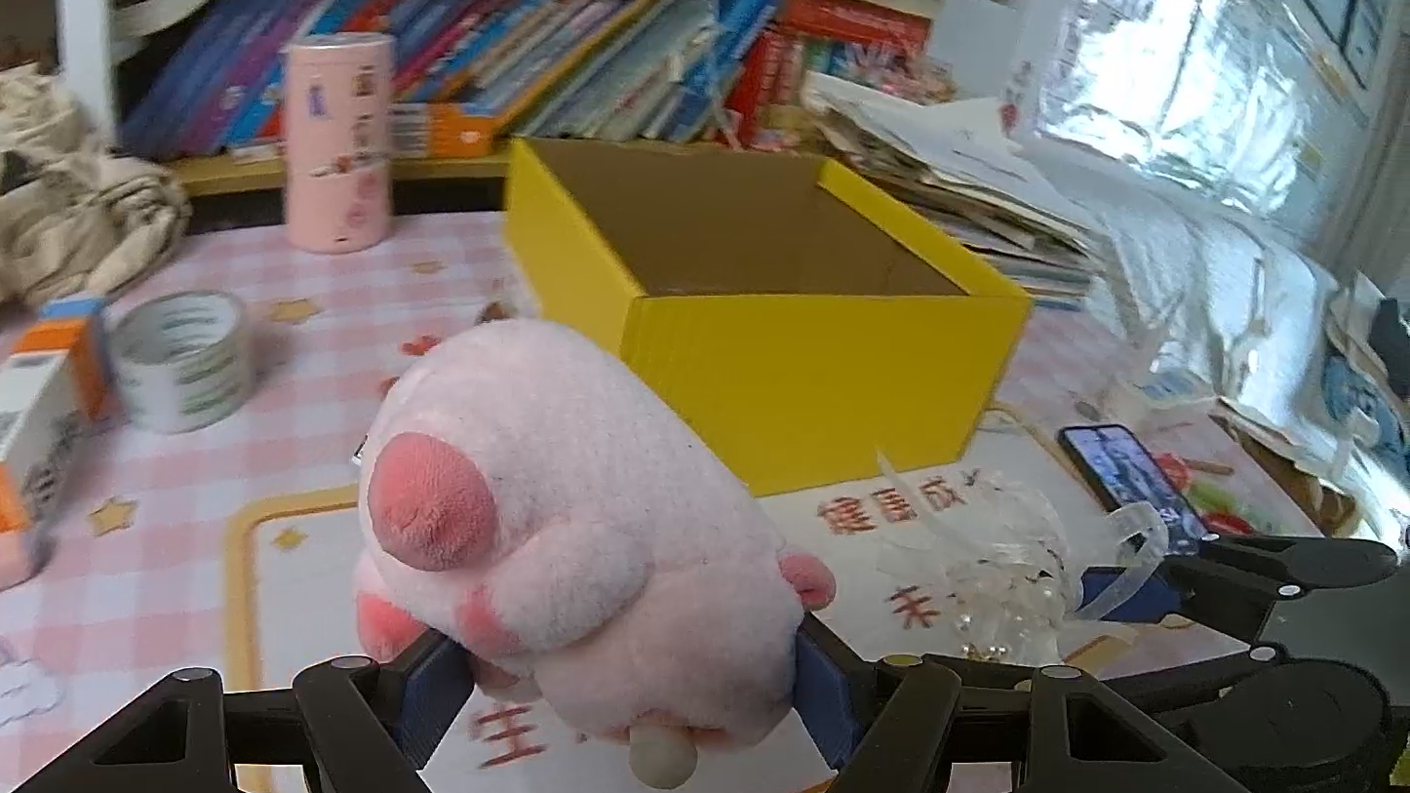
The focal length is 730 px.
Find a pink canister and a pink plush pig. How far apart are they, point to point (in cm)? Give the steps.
Pink canister: pixel (338, 144), depth ≈ 46.1 cm
Pink plush pig: pixel (572, 520), depth ≈ 11.6 cm
Difference across the image ≈ 30.7 cm
Depth difference = 46.1 − 11.6 = 34.5 cm
Straight-line distance = √(difference across the image² + depth difference²) = √(30.7² + 34.5²) = 46.2 cm
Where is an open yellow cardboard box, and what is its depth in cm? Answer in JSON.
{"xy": [826, 354], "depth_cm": 32.0}
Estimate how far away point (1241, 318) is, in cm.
127.5
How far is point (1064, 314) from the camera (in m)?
0.684
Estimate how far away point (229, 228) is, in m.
0.554
